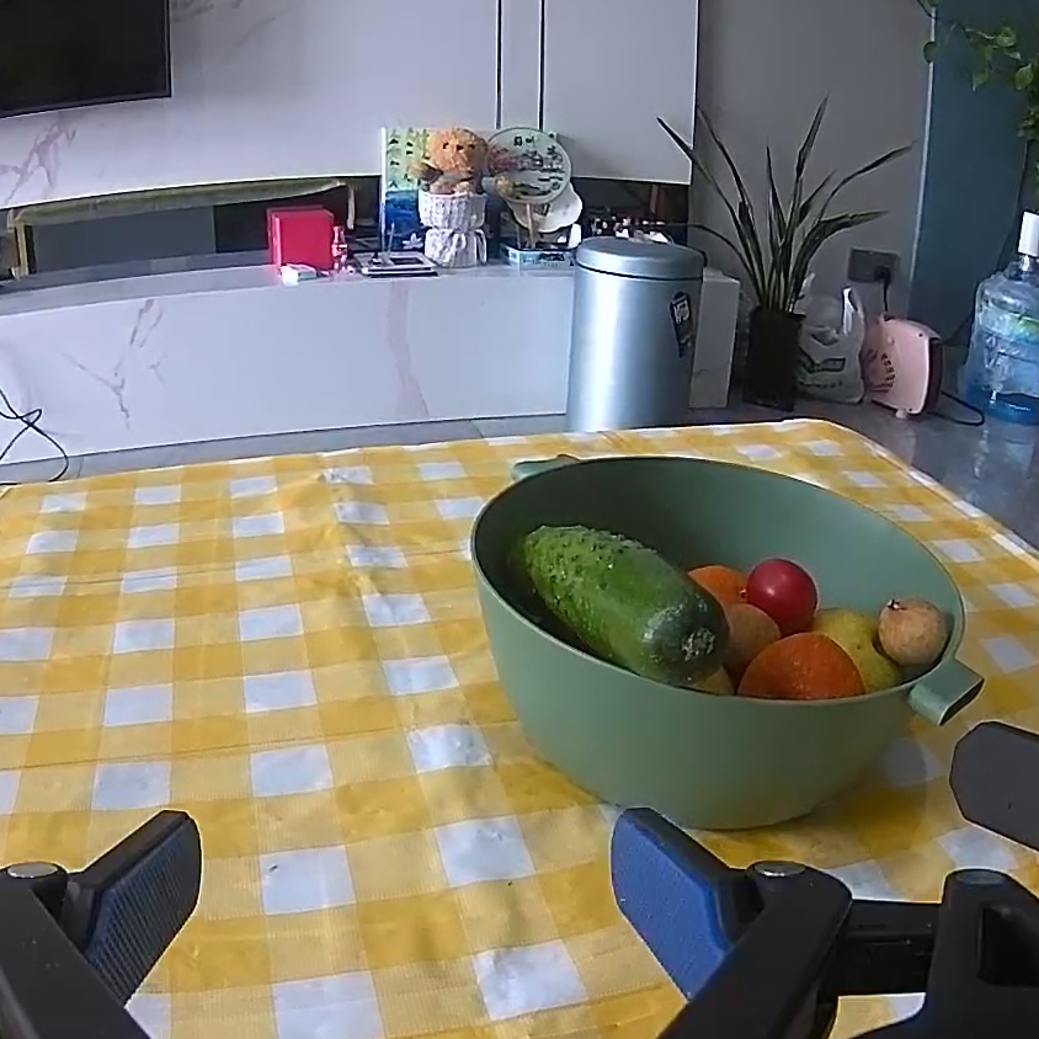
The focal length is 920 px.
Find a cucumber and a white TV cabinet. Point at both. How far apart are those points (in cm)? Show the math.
Cucumber: at (616, 601), depth ~ 27.0 cm
White TV cabinet: at (154, 365), depth ~ 170.8 cm
Offset across the image ~ 72.7 cm
Depth offset = 170.8 - 27.0 = 143.8 cm
Distance = sqrt(offset across the image**2 + depth offset**2) = sqrt(72.7**2 + 143.8**2) = 161.1 cm
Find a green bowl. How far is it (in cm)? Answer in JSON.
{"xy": [696, 758], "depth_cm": 28.1}
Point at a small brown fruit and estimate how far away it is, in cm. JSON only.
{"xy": [911, 632], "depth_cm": 30.5}
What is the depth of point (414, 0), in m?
1.661
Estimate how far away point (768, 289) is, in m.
1.991
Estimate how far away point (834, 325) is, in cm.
201.5
